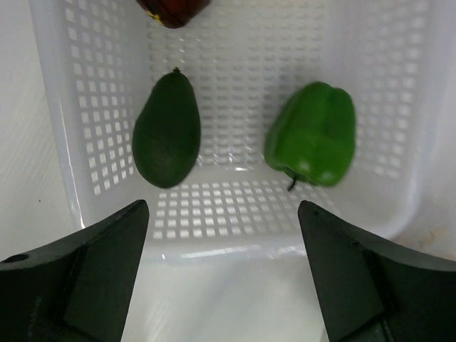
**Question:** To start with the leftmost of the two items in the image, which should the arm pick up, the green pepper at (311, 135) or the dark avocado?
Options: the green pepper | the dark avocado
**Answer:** the dark avocado

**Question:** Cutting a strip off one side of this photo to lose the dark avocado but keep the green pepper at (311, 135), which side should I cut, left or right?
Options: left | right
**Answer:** left

